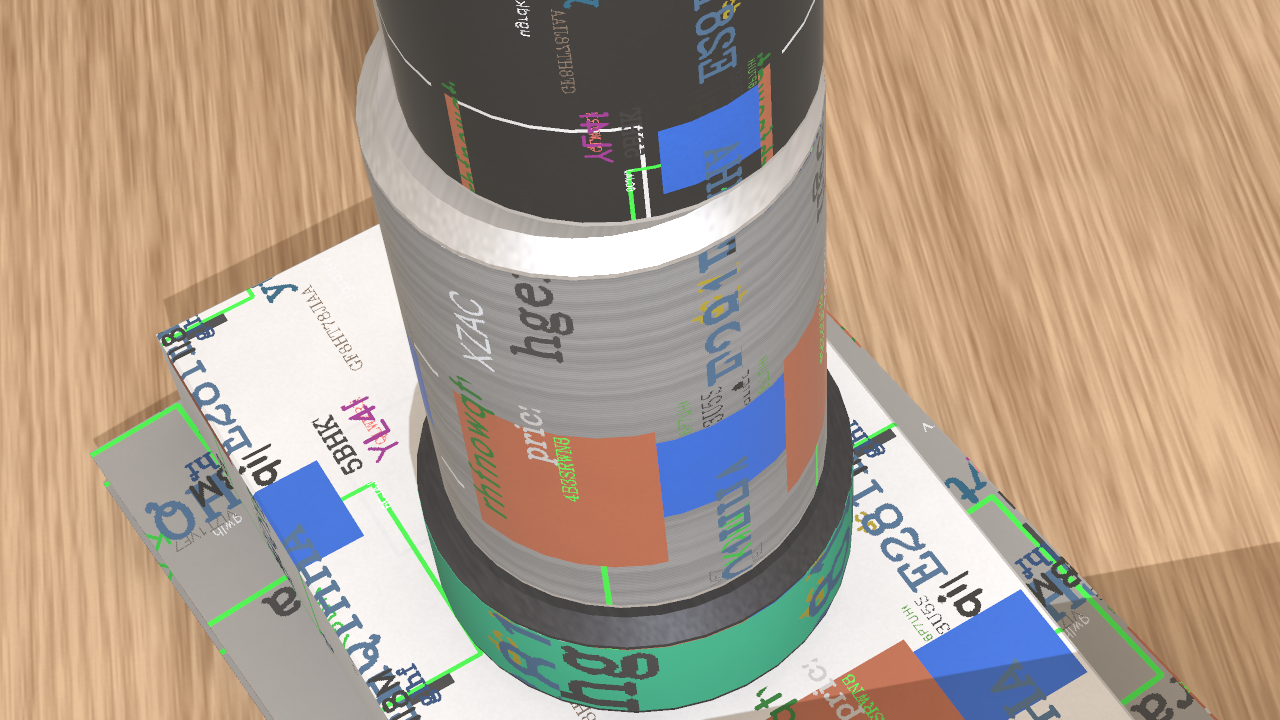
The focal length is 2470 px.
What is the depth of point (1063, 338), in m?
0.578
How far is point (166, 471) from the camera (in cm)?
55.6
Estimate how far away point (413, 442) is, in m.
0.521
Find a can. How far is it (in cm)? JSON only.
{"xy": [613, 367], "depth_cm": 38.7}
